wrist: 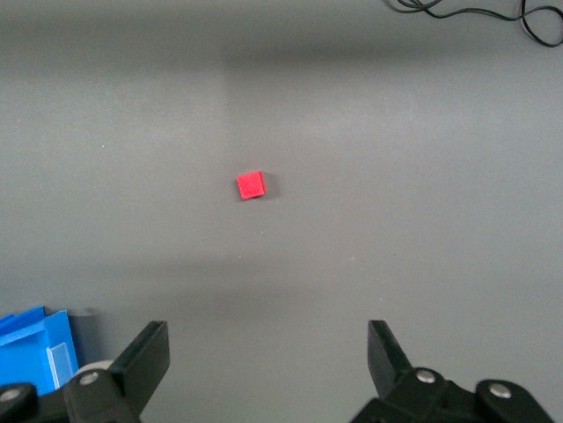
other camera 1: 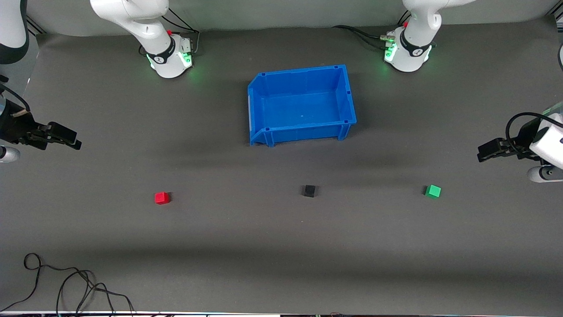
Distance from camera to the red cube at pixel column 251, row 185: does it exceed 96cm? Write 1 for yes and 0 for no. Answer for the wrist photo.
0
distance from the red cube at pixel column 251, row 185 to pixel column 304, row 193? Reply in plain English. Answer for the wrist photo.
The distance of the red cube at pixel column 251, row 185 from pixel column 304, row 193 is about 8.9cm.
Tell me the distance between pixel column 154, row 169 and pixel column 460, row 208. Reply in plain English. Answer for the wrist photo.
Between pixel column 154, row 169 and pixel column 460, row 208, the distance is 50.9cm.
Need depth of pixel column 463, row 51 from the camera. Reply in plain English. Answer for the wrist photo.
The range from the camera to pixel column 463, row 51 is 52.4cm.
